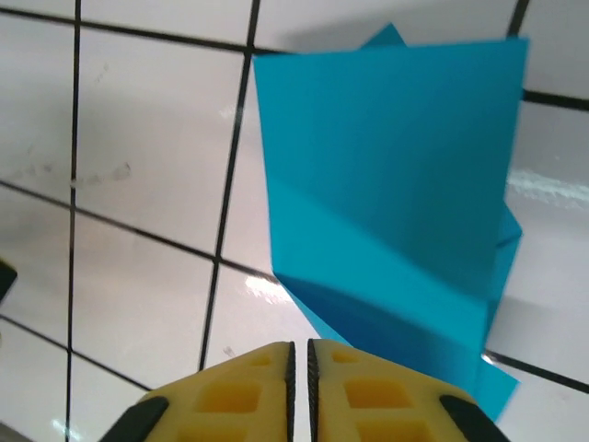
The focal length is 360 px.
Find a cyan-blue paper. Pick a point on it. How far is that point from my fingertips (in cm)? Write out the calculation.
Where the fingertips would meet: pixel (302, 359), depth ~ 9.3 cm
Cyan-blue paper: pixel (396, 234), depth ~ 12.7 cm
Forward = object depth - fingertip depth = 12.7 - 9.3 = 3.4 cm
Right of the fingertips ~ 3.4 cm
Down from the fingertips ~ -3.1 cm
Total distance = sqrt(forward**2 + right**2 + down**2) = sqrt(3.4**2 + 3.4**2 + (-3.1)**2) = 5.7 cm
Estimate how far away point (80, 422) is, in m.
0.26
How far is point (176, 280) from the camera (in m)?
0.20
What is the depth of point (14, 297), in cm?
25.2
